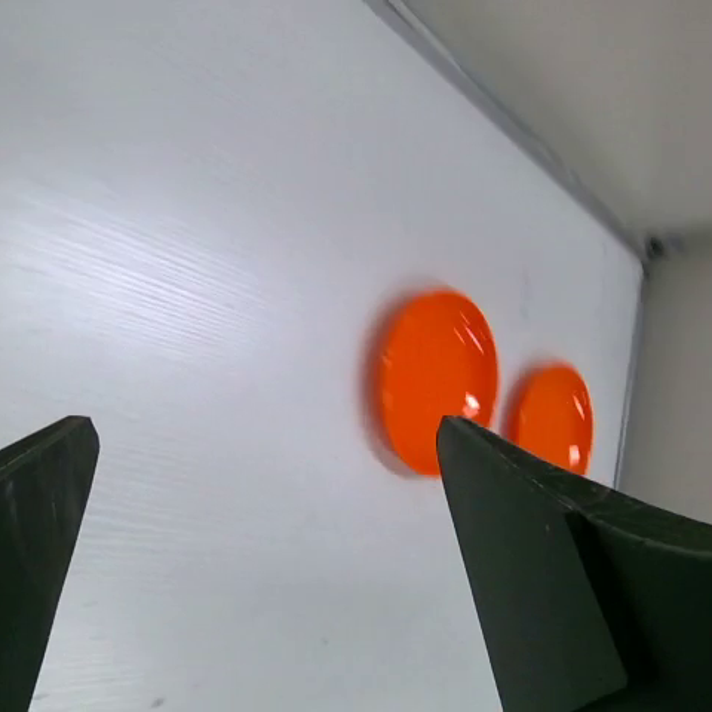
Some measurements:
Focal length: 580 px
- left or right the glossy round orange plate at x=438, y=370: Right.
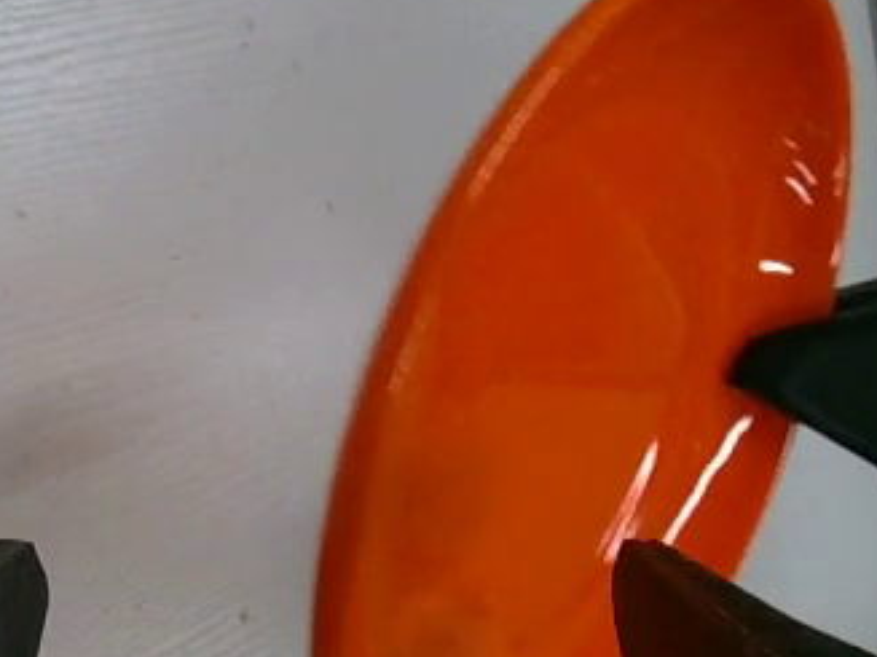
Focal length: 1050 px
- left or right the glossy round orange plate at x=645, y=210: Right.
